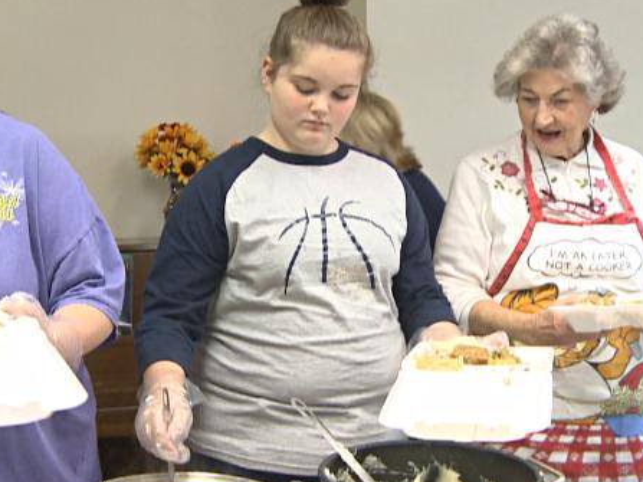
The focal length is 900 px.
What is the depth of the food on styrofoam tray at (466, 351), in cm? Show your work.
Opposite edges: (413, 358), (513, 351)
Physical size ≈ 15.9 cm
Apparent size = √((513 − 413)² + (358 − 351)²) = 100 px
Distance from the camera = focal length × physical size ÷ apparent size = 900 × 15.9 ÷ 100 = 143.1 cm
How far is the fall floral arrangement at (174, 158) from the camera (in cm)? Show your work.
Opposite edges: (148, 128), (195, 174)
Physical size ≈ 26.3 cm
Apparent size = √((195 − 148)² + (174 − 128)²) = 66 px
Distance from the camera = focal length × physical size ÷ apparent size = 900 × 26.3 ÷ 66 = 358.6 cm
